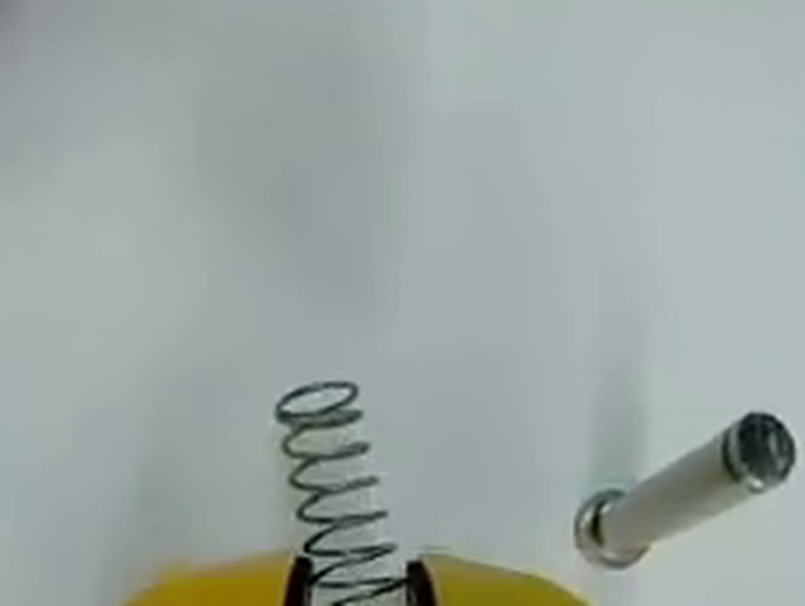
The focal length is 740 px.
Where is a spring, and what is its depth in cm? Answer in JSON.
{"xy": [362, 597], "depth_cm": 13.0}
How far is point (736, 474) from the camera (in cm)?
9.4
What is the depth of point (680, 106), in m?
0.213
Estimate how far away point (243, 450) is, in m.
0.146
